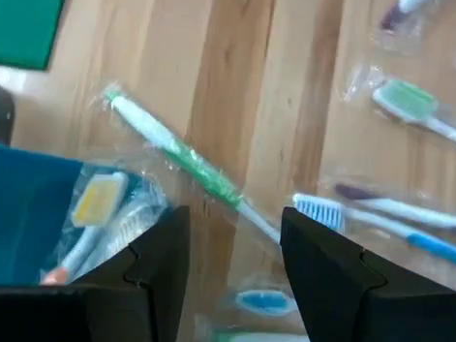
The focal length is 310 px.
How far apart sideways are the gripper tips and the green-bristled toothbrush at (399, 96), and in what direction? 11.1 centimetres right
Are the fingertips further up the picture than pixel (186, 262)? yes
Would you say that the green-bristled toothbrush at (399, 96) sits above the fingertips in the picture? yes
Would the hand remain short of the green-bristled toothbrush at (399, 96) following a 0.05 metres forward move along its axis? yes
